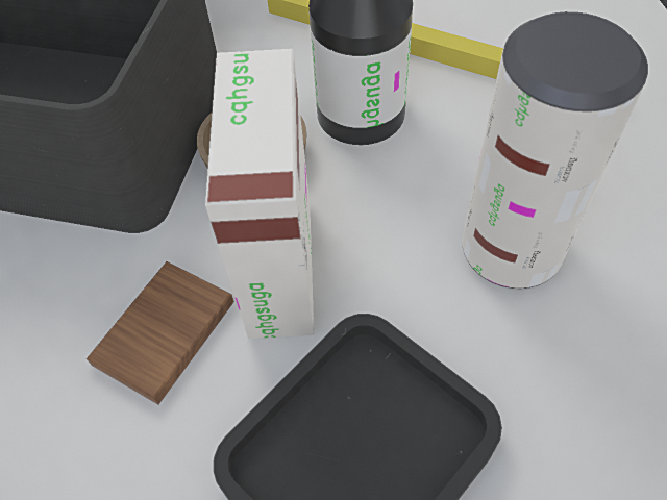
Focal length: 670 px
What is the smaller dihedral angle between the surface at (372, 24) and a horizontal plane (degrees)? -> 57
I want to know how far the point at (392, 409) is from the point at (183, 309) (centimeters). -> 11.4
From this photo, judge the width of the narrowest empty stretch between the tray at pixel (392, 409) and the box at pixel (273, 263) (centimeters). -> 1.0
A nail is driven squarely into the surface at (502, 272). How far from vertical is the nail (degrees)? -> 90
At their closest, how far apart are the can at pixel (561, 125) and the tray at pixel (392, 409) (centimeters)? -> 5.7
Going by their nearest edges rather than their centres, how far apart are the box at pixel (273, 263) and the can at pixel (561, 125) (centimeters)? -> 8.0
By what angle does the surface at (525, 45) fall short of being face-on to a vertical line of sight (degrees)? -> 0
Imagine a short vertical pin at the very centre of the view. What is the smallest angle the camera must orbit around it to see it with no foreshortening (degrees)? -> 57
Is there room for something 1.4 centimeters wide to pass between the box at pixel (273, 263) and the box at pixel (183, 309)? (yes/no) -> no
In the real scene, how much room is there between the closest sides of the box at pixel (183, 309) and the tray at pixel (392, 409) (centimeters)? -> 4.1
